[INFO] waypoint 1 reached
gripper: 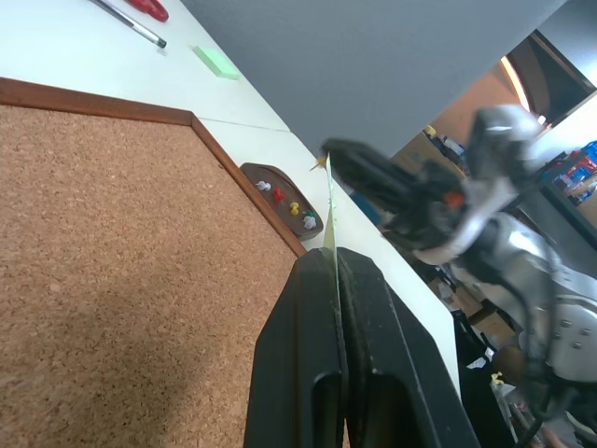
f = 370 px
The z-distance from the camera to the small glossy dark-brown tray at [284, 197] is 14 inches.
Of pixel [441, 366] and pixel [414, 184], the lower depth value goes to pixel [441, 366].
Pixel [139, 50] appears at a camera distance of 15 inches.
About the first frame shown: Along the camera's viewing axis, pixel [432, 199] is 10 inches out.
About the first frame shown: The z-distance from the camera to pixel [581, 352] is 10 inches.
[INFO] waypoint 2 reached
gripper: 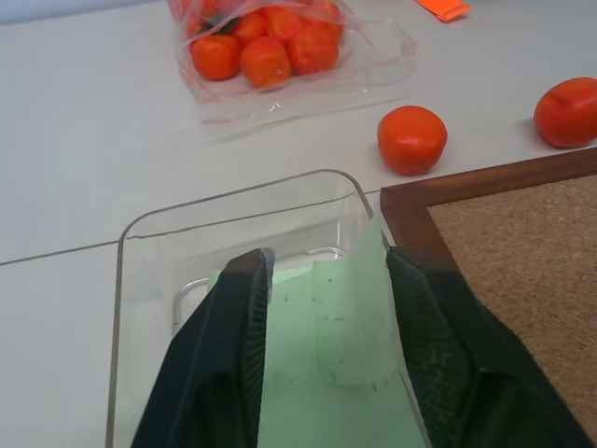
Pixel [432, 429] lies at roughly 3 inches from the camera.
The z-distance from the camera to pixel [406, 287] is 3 inches.
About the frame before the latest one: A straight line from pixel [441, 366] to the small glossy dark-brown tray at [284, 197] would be 12 inches long.
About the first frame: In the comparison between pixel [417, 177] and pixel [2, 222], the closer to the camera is pixel [2, 222].
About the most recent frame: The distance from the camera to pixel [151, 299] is 8 inches.
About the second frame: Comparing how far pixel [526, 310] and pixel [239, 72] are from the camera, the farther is pixel [239, 72].
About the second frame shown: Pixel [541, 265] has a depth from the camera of 7 inches.
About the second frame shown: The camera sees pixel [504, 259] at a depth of 7 inches.
